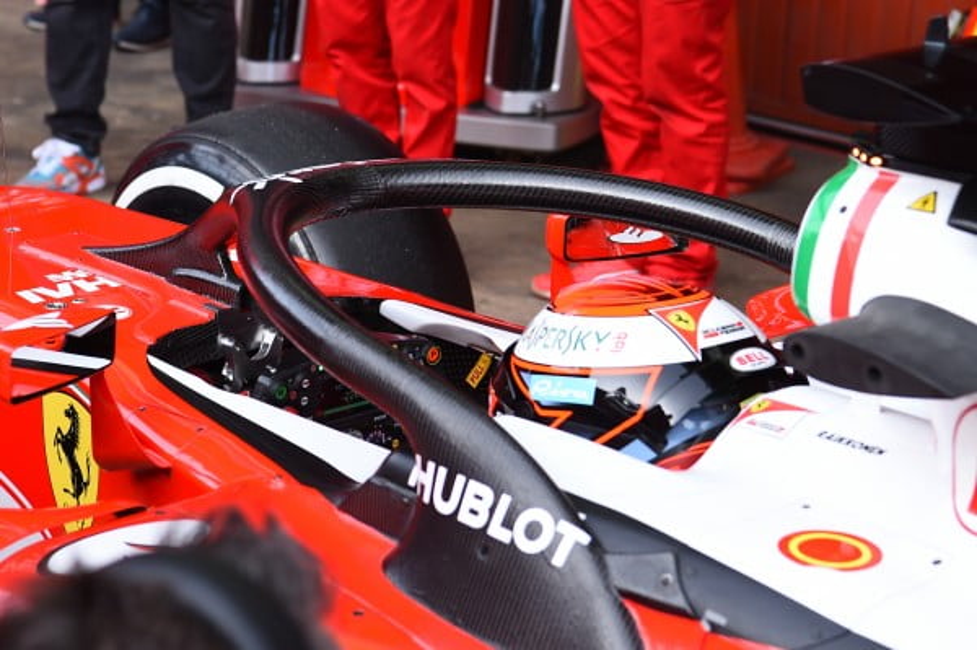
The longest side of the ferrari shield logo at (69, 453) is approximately 17 cm.
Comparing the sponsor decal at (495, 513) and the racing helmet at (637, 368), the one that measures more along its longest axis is the racing helmet.
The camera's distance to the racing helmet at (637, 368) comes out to 267 cm.
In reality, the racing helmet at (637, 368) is 20 cm wide.
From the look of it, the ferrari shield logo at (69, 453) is 304 cm from the camera.
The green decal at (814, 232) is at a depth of 240 cm.
